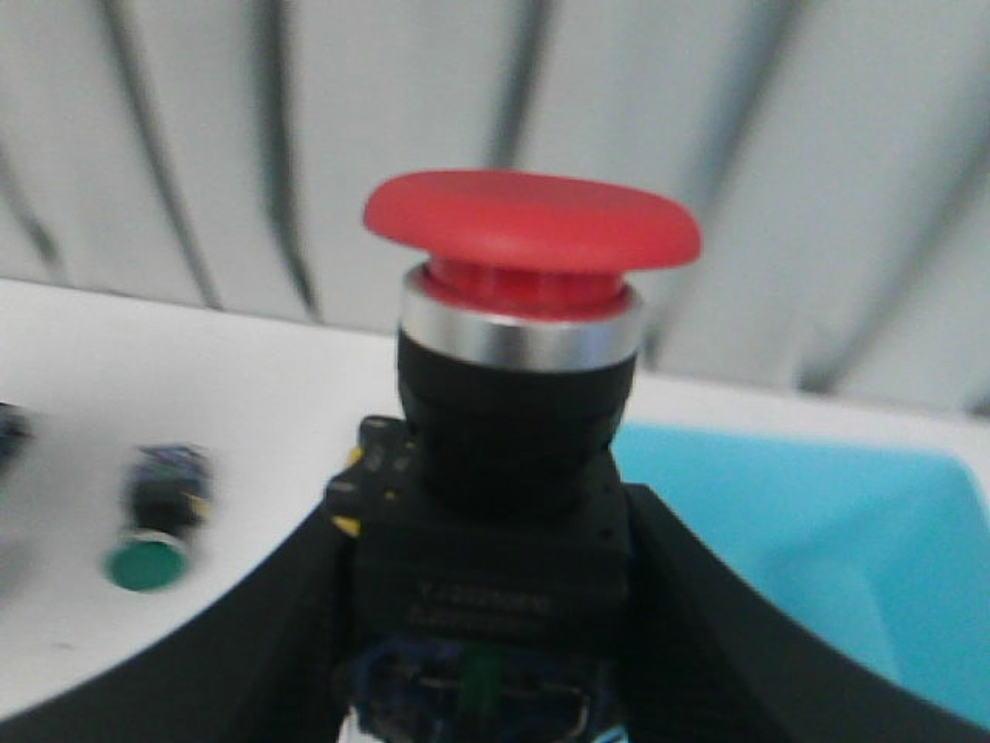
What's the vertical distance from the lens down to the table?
38.7 centimeters
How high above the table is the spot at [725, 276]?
10.3 centimeters
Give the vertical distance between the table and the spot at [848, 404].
0.0 centimeters
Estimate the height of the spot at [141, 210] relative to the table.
9.0 centimeters
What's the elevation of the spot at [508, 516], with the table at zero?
30.4 centimeters
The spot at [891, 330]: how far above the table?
7.3 centimeters
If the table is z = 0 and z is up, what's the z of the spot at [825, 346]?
4.3 centimeters
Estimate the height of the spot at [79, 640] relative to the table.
0.0 centimeters
